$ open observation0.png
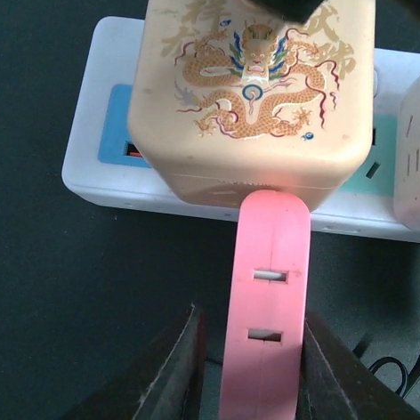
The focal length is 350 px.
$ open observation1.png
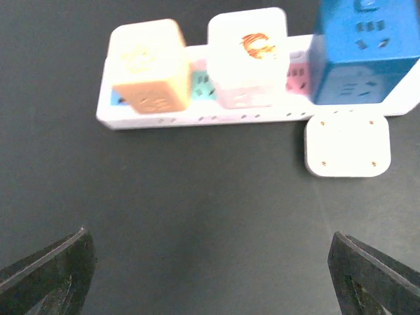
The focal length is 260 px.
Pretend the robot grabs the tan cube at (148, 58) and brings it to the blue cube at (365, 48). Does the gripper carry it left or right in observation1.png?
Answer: right
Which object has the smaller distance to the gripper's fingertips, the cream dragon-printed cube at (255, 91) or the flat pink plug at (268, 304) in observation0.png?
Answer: flat pink plug
